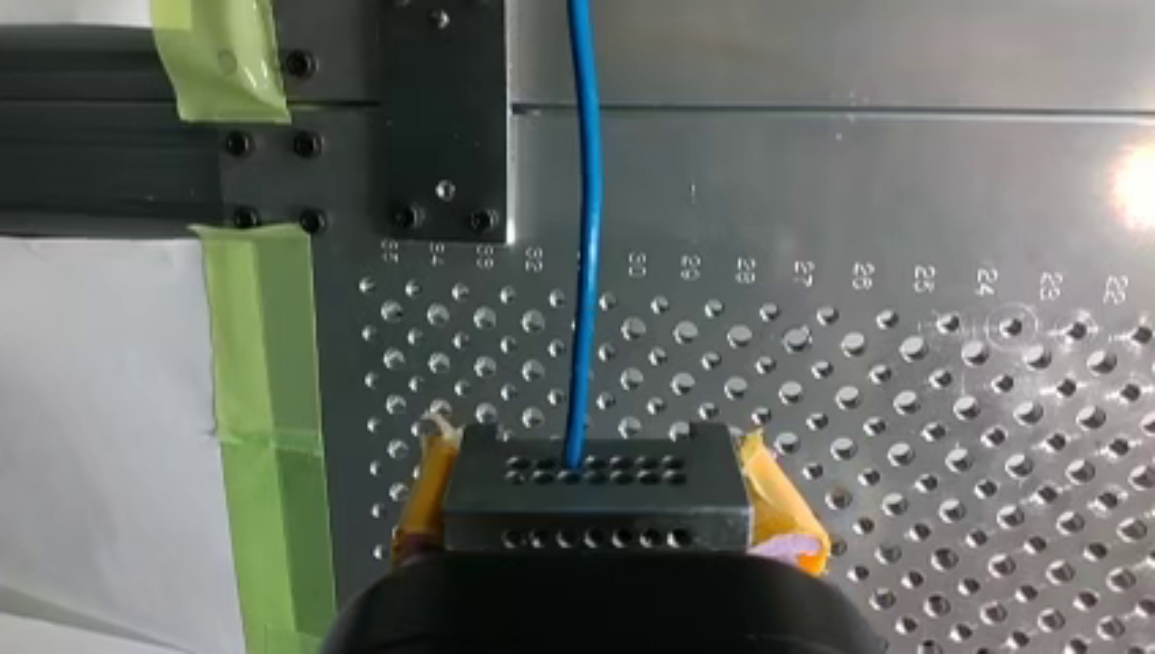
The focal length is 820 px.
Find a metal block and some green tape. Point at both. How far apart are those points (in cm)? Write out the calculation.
Metal block: at (442, 36), depth ≈ 29.6 cm
Green tape: at (257, 260), depth ≈ 34.0 cm
Difference in the image plane ≈ 11.3 cm
Depth difference = 34.0 − 29.6 = 4.4 cm
Distance = √(difference in the image plane² + depth difference²) = √(11.3² + 4.4²) = 12.1 cm
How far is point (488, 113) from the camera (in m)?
0.298
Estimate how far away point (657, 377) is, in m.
0.315
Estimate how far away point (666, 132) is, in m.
0.291
